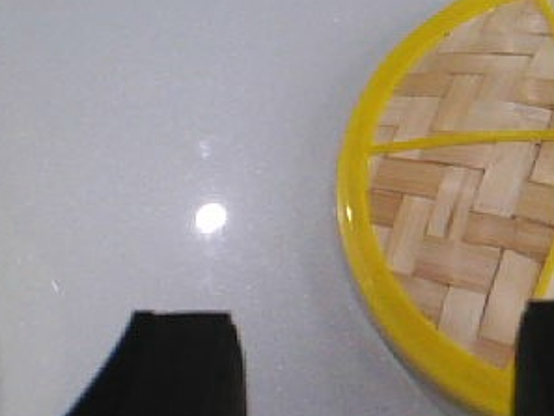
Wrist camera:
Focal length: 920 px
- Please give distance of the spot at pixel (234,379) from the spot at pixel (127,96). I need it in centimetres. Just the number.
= 37.7
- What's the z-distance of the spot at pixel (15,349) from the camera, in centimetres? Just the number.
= 41.2
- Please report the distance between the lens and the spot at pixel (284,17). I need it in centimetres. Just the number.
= 47.1
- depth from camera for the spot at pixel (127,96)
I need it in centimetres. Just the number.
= 46.7
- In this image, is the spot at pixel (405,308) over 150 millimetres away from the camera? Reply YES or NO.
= YES
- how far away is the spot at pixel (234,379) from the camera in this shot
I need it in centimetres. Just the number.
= 10.4
